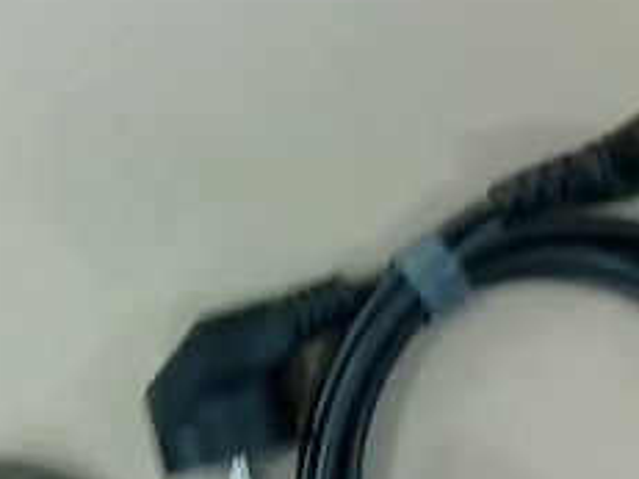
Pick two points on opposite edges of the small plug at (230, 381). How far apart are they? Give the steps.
Physical size ≈ 3.3 cm
Edge pixels: (173, 357), (295, 409)
Apparent size = √((295 - 173)² + (409 - 357)²) = 133 px
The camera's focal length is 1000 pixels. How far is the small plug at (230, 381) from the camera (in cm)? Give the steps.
Distance from the camera = focal length · physical size / apparent size = 1000 · 3.3 / 133 = 24.8 cm
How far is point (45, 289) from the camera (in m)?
0.28
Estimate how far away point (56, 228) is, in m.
0.29
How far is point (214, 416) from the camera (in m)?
0.24
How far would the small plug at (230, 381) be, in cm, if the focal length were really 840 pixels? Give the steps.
Distance from the camera = focal length · physical size / apparent size = 840 · 3.3 / 133 = 20.8 cm
